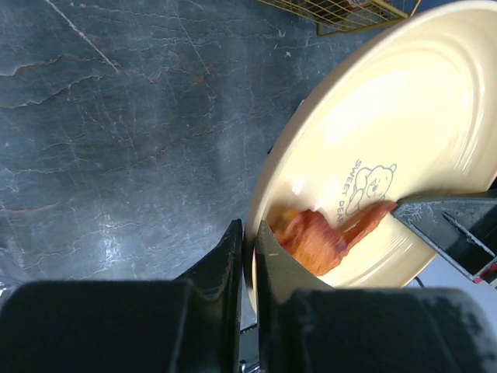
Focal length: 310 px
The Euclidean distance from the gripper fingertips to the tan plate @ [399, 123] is 0.10 meters.
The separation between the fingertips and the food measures 0.03 meters.
